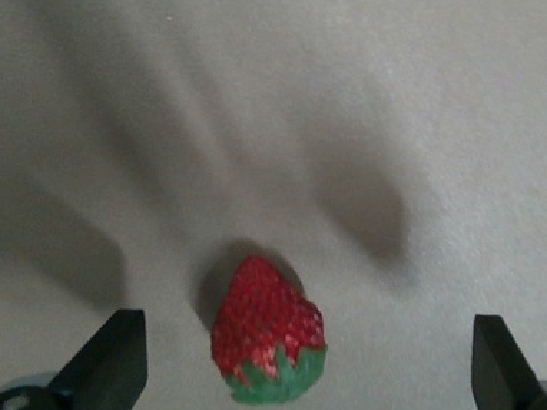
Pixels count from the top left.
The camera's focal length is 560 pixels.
Seen from the camera, the strawberry lies at a depth of 0.143 m.
To fit around the strawberry, the fingers should spread 0.033 m.
